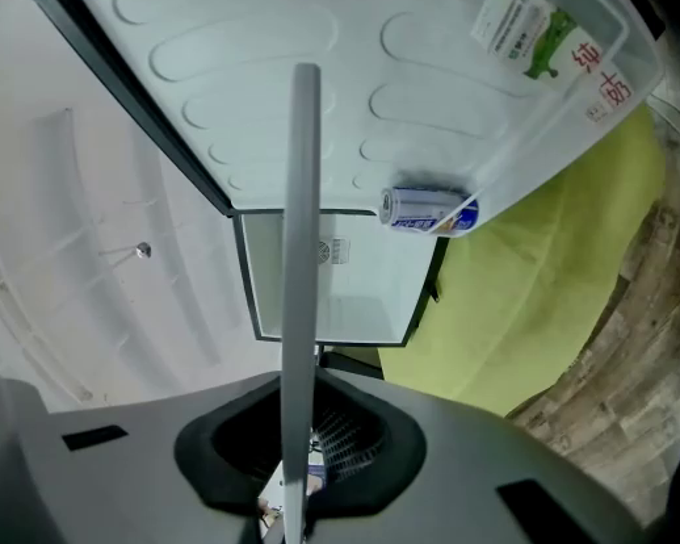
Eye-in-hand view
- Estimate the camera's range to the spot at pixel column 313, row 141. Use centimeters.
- around 5.9 centimeters
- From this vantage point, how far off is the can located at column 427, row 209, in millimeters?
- around 269 millimeters
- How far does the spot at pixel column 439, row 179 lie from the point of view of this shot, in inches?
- around 11.1 inches
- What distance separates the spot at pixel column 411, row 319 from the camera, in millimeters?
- around 568 millimeters
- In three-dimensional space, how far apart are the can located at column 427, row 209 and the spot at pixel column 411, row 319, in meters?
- around 0.385 meters
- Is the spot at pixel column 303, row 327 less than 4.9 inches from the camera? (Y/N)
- Y
